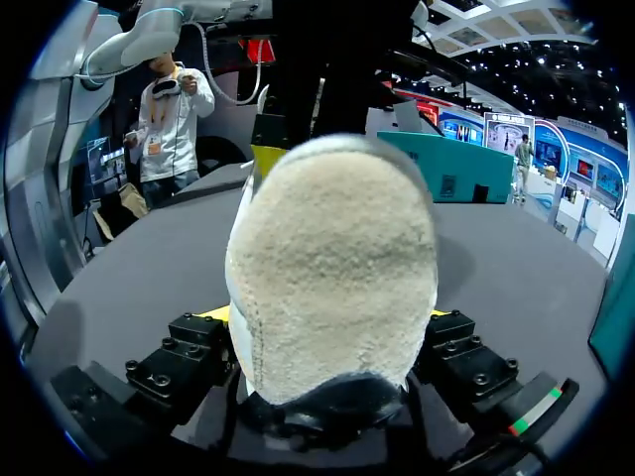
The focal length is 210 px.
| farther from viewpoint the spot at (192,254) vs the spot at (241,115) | The spot at (241,115) |
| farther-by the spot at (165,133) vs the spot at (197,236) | 0.62 metres |
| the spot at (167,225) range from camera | 0.29 metres |
